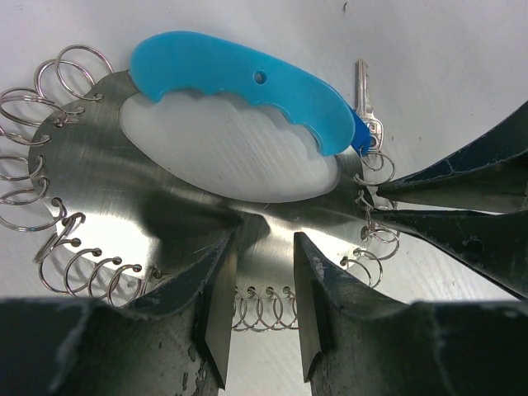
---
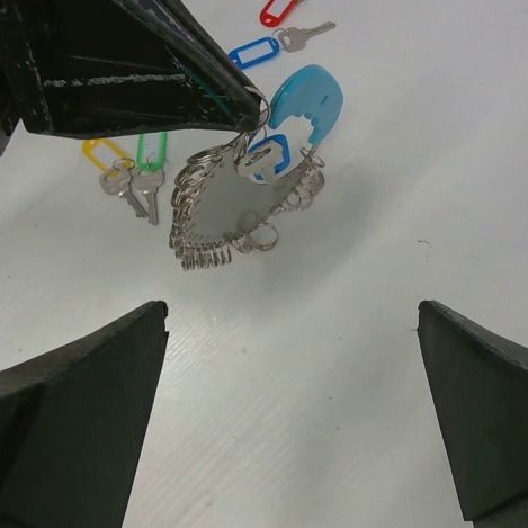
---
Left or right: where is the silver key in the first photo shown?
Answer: right
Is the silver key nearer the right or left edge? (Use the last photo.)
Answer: left
